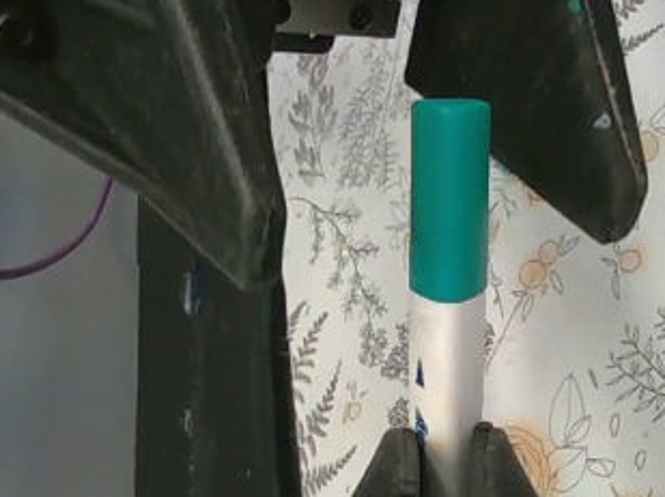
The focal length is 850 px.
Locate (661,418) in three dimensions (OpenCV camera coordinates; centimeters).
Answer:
(10.3, 5.3, 25.0)

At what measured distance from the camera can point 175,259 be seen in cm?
53.7

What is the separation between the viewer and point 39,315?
67.7 centimetres

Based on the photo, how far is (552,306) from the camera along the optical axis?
300 millimetres

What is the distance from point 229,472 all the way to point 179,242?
0.564ft

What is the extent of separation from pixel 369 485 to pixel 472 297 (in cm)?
3.7

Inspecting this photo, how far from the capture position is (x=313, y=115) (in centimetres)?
47.1

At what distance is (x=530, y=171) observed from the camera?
15.6 centimetres

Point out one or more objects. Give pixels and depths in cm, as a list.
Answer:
- white pen (446, 379): 13.6 cm

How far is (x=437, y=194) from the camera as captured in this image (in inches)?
5.12

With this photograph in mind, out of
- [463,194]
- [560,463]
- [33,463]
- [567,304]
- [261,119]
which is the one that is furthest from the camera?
[33,463]

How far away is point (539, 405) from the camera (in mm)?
289

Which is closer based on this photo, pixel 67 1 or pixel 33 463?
pixel 67 1

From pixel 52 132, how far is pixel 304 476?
263 millimetres

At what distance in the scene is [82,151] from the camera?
0.451 feet

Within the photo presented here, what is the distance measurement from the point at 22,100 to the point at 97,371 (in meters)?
0.445

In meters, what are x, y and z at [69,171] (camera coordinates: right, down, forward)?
(-0.208, -0.060, 0.726)

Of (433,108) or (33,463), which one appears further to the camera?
(33,463)
